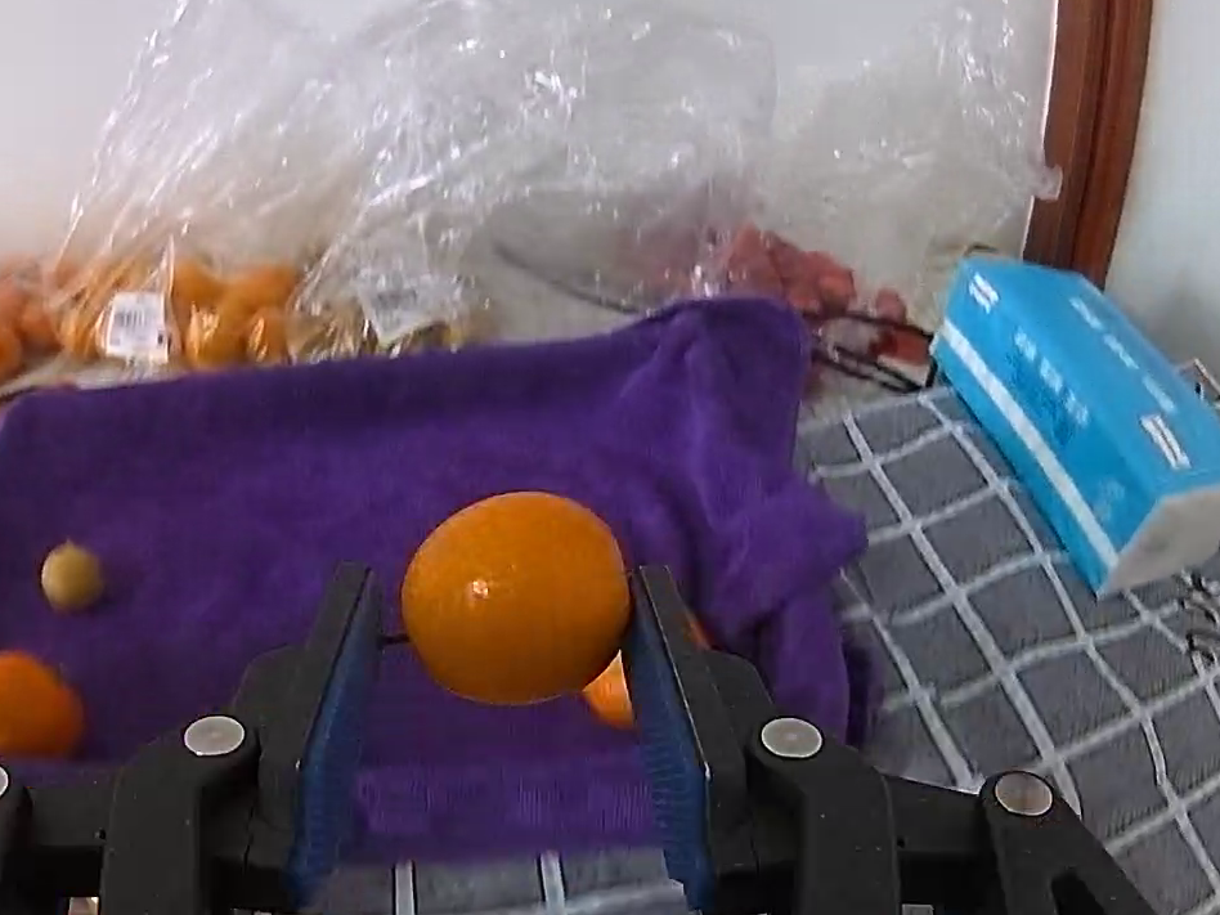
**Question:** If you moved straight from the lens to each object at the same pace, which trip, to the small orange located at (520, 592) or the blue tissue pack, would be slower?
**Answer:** the blue tissue pack

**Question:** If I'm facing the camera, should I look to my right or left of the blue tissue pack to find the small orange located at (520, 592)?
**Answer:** right

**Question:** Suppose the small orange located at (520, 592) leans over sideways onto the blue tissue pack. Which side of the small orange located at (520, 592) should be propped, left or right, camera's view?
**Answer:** right

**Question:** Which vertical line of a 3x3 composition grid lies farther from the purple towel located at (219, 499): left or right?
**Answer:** right

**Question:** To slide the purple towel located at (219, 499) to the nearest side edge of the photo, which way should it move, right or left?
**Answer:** left

